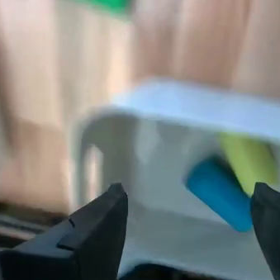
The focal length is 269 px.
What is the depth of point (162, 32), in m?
0.181
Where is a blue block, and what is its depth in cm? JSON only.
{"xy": [217, 192], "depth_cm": 21.1}
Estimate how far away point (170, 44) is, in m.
0.184
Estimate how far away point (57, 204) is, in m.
0.283
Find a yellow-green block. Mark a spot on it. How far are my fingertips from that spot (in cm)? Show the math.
Where the fingertips would meet: at (188, 198), depth ~ 11.0 cm
Yellow-green block: at (250, 158), depth ~ 19.2 cm
Forward = object depth - fingertip depth = 19.2 - 11.0 = 8.2 cm
Right of the fingertips ~ 5.2 cm
Down from the fingertips ~ -1.4 cm
Distance = sqrt(forward**2 + right**2 + down**2) = sqrt(8.2**2 + 5.2**2 + (-1.4)**2) = 9.8 cm
